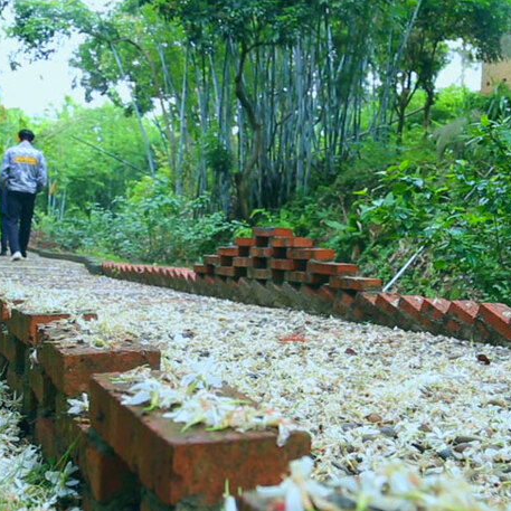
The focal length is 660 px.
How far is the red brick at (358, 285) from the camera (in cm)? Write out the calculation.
Endpoints: (327, 283), (381, 285)
Real size ≈ 27.5 cm
Apparent size = sqrt((381 - 327)^2 + (285 - 283)^2) = 54 px
Distance from the camera = focal length * real size / apparent size = 660 * 27.5 / 54 = 336.1 cm
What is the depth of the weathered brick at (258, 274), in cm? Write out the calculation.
Endpoints: (247, 273), (272, 274)
Real size ≈ 16.0 cm
Apparent size = sqrt((272 - 247)^2 + (274 - 273)^2) = 25 px
Distance from the camera = focal length * real size / apparent size = 660 * 16.0 / 25 = 422.4 cm
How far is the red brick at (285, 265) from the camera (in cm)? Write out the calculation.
Endpoints: (268, 264), (297, 265)
Real size ≈ 17.4 cm
Apparent size = sqrt((297 - 268)^2 + (265 - 264)^2) = 29 px
Distance from the camera = focal length * real size / apparent size = 660 * 17.4 / 29 = 396.0 cm
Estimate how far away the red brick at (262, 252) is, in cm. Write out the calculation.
Endpoints: (249, 252), (273, 252)
Real size ≈ 15.3 cm
Apparent size = 273 - 249 = 24 px
Distance from the camera = focal length * real size / apparent size = 660 * 15.3 / 24 = 420.8 cm
